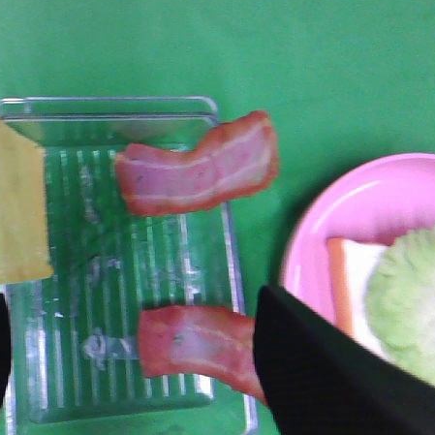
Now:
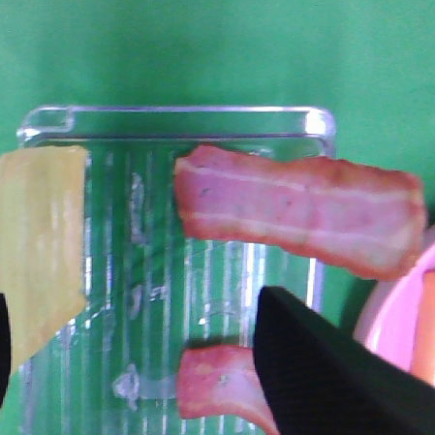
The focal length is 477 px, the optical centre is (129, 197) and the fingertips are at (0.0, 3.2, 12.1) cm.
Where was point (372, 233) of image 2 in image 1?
[250, 162]
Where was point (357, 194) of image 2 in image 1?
[236, 141]
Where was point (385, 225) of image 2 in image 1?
[255, 151]
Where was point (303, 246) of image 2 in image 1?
[214, 198]
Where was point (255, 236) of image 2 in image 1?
[182, 207]
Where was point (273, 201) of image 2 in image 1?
[191, 178]
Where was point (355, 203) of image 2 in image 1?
[236, 148]
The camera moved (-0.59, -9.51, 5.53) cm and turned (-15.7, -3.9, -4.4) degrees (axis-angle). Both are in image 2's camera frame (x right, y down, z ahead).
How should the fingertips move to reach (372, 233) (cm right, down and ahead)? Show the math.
Match in image 1: (250, 162)
Lens distortion: small
Corrected for the turn = (250, 162) rotated by (15.7, 3.9, 4.4) degrees = (301, 34)
Disparity in y = 34 - 233 = -199 px
Pixels from centre = 34 - 197 = -163 px
Depth = (focal length · move down - pixels from centre · move ahead) / disparity = (477 · (-9.51) - (-163) · 5.53) / (-199) = (-4536.27 - (-901.39)) / (-199) = -3634.88 / (-199) = 18.3 cm
Right of the camera = (x - centre x) · depth / focal length = (372 - 129) · 18.3 / 477 = 9.3 cm
Down from the camera = (y - centre y) · depth / focal length = (233 - 197) · 18.3 / 477 = 1.4 cm
From the fingertips = (right, down, depth) - fingertips = (9.3, 1.4, 18.3) - (0.0, 3.2, 12.1) = (9.3, -1.8, 6.2) cm
Between the fingers? no
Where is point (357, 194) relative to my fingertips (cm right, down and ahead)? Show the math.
Match in image 1: (236, 141)
Lens distortion: small
Corrected for the turn = (236, 141) rotated by (15.7, 3.9, 4.4) degrees = (290, 9)
Disparity in y = 9 - 194 = -185 px
Pixels from centre = 9 - 197 = -188 px
Depth = (focal length · move down - pixels from centre · move ahead) / disparity = (477 · (-9.51) - (-188) · 5.53) / (-185) = (-4536.27 - (-1039.64)) / (-185) = -3496.63 / (-185) = 18.9 cm
Right of the camera = (x - centre x) · depth / focal length = (357 - 129) · 18.9 / 477 = 9.0 cm
Down from the camera = (y - centre y) · depth / focal length = (194 - 197) · 18.9 / 477 = -0.1 cm
From the fingertips = (right, down, depth) - fingertips = (9.0, -0.1, 18.9) - (0.0, 3.2, 12.1) = (9.0, -3.3, 6.8) cm
Between the fingers? no
